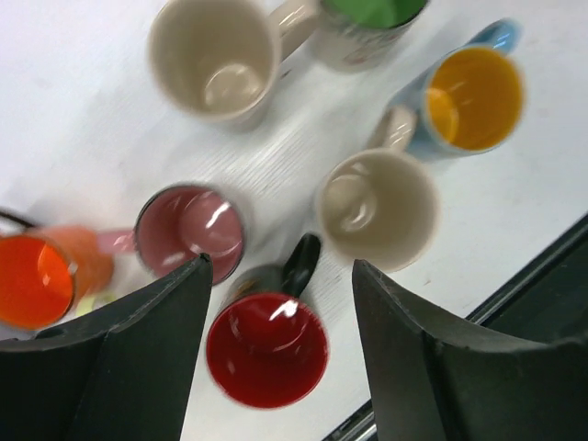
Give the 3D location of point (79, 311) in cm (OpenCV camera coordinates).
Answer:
(-18.2, 7.5, 30.6)

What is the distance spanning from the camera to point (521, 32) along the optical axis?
0.391 metres

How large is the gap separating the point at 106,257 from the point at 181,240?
8.3 cm

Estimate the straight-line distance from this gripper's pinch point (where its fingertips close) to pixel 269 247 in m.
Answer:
0.257

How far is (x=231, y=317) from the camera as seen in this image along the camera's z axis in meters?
0.371

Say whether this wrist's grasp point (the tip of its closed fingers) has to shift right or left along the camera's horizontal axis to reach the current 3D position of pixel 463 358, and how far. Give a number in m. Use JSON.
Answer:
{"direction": "right", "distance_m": 0.030}

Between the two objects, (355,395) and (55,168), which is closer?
(55,168)

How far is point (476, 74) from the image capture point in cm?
31.3

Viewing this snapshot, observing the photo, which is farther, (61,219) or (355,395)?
(355,395)

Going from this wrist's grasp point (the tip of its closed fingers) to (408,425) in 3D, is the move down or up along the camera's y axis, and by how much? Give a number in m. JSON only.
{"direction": "down", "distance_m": 0.028}

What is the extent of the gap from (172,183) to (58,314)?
16.7 centimetres

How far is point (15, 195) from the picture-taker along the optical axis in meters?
0.388

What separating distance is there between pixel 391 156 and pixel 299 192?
0.151 meters

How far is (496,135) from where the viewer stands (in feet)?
0.976

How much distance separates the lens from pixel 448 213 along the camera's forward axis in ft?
1.339

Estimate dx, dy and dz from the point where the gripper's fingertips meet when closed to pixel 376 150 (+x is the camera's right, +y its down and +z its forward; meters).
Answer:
(0.066, -0.071, 0.112)

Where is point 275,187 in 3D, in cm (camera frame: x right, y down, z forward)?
(-1.9, -4.0, 39.9)

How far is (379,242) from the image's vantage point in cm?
32.9

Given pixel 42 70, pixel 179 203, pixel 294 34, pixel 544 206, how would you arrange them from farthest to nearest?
pixel 544 206, pixel 42 70, pixel 179 203, pixel 294 34

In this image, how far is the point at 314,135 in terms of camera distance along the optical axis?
0.394m

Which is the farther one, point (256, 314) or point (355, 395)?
point (355, 395)

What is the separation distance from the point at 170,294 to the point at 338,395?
0.383 meters

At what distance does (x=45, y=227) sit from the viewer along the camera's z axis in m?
0.394

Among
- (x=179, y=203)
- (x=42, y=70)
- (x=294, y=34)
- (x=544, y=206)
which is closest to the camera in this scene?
(x=294, y=34)

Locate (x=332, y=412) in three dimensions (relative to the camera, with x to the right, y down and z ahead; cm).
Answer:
(4.8, 22.4, 42.9)

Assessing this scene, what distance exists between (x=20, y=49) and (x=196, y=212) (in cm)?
24.8

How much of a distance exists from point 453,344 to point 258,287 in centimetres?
26.1
